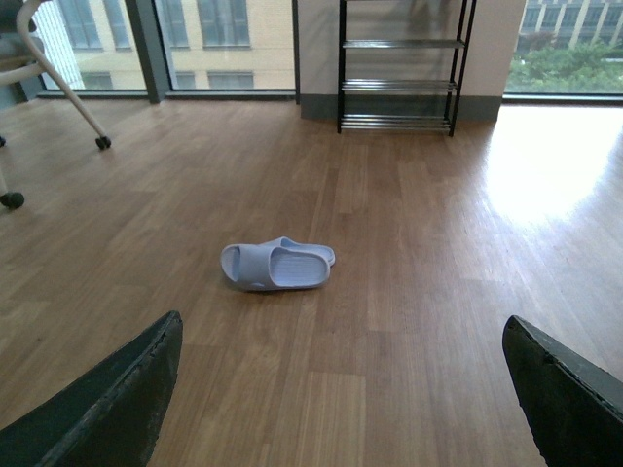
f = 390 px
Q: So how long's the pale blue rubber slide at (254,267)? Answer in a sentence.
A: The overall length of the pale blue rubber slide at (254,267) works out to 23 centimeters.
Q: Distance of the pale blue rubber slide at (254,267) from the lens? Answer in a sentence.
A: The z-distance from the camera to the pale blue rubber slide at (254,267) is 80 centimeters.
